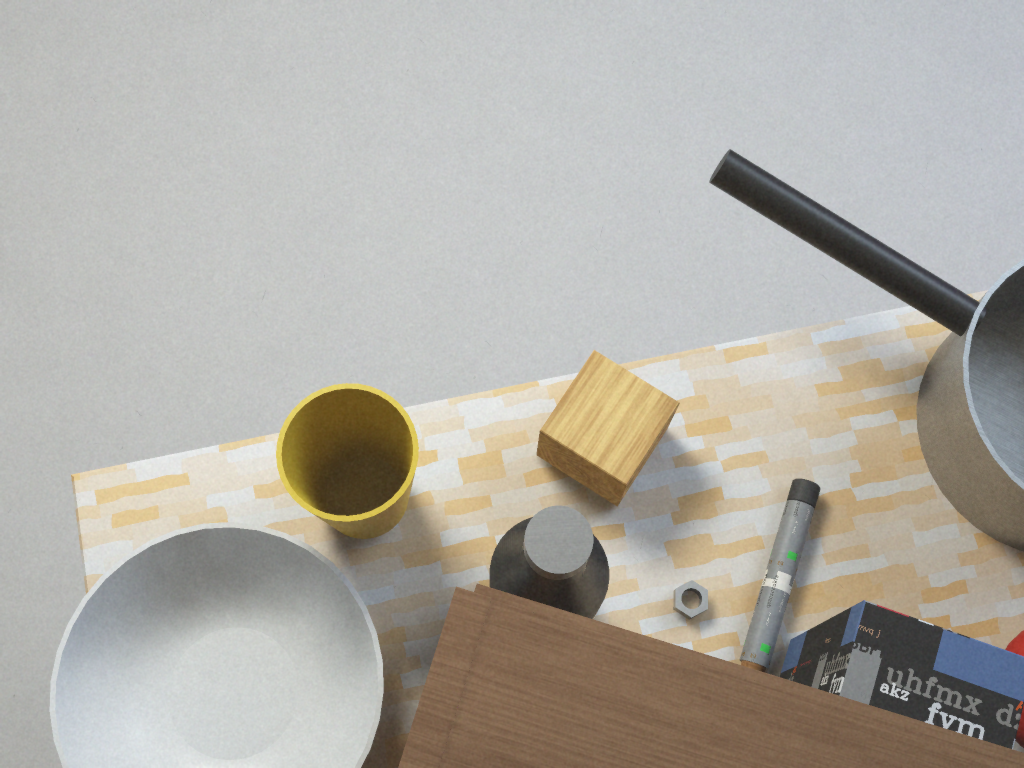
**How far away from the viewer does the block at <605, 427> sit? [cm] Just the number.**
78.9

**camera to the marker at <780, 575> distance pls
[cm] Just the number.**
80.7

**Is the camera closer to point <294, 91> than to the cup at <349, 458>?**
no

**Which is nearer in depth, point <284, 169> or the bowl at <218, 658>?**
bowl at <218, 658>

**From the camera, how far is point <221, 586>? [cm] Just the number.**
80.3

